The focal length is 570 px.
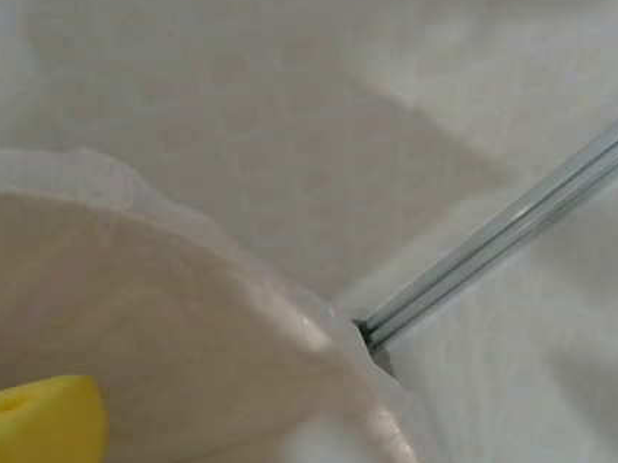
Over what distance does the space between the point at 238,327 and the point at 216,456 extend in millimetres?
76

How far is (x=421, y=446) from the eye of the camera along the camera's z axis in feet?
0.722

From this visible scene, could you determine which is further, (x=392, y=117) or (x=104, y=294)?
(x=392, y=117)

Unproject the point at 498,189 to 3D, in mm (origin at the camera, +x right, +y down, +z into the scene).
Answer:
(198, -44, 578)

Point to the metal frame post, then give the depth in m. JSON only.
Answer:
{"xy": [601, 155], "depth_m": 0.545}

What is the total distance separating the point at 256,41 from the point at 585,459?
480mm

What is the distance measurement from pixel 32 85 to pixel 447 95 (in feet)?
0.949

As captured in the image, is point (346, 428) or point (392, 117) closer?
point (346, 428)

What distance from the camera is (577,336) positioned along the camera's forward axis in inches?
21.81

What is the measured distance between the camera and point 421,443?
22.1 cm

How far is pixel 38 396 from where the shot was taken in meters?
0.087

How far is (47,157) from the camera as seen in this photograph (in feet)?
0.642

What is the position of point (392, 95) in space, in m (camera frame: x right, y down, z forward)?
(0.064, -0.103, 0.431)

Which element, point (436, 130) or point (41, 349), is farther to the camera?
point (436, 130)

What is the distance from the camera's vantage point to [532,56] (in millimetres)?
430

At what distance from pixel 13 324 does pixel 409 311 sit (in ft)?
1.781

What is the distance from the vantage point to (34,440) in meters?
0.081

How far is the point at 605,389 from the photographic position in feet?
1.712
